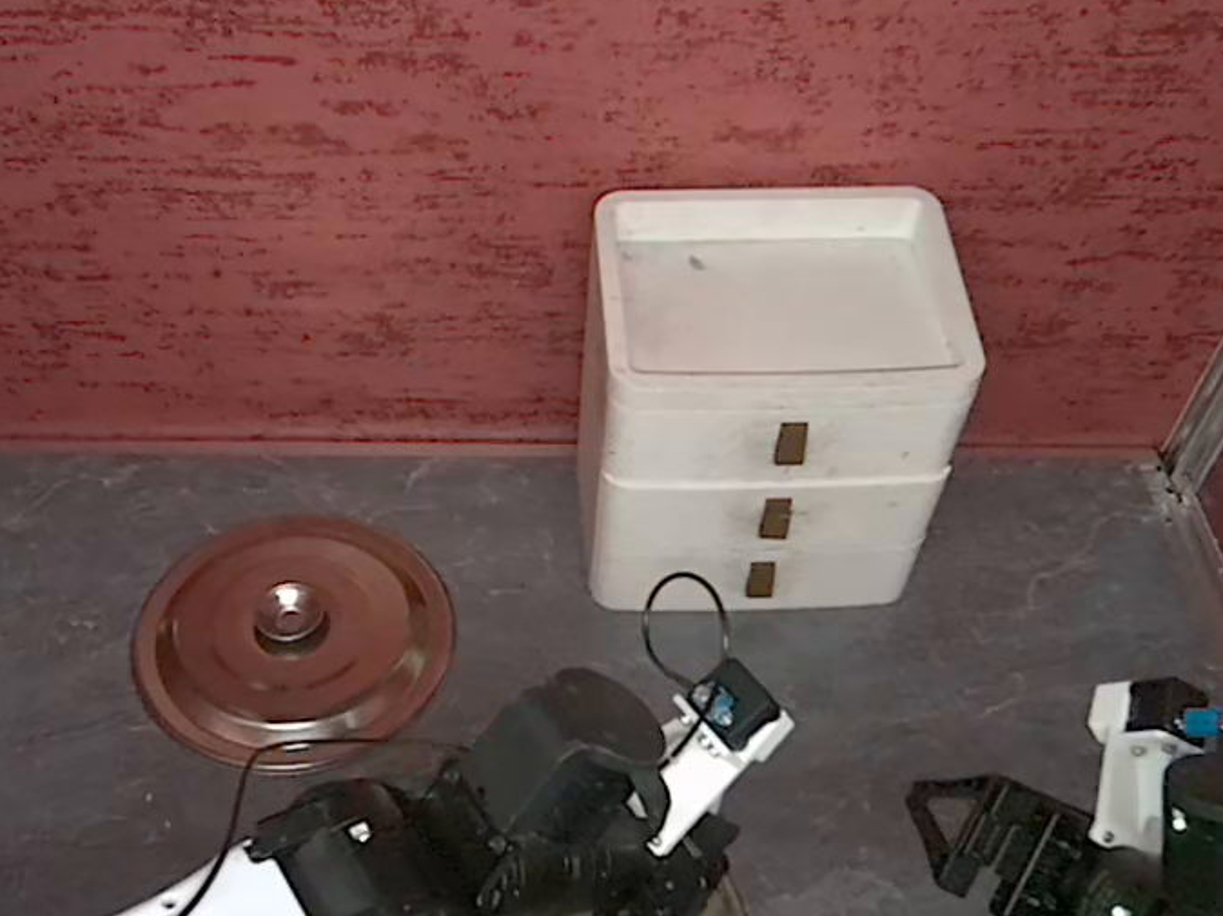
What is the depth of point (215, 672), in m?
1.06
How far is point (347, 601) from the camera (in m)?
1.10
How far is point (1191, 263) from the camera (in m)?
1.11
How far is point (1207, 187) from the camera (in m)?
1.05
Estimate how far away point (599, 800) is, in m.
0.53
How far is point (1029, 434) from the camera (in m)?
1.26
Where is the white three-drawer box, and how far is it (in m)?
(781, 389), 0.935 m
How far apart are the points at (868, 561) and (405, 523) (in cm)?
40.4
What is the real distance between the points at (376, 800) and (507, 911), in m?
0.07
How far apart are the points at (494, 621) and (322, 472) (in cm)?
23.5
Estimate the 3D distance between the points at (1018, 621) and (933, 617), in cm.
7.1
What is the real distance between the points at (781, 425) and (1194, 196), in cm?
42.0
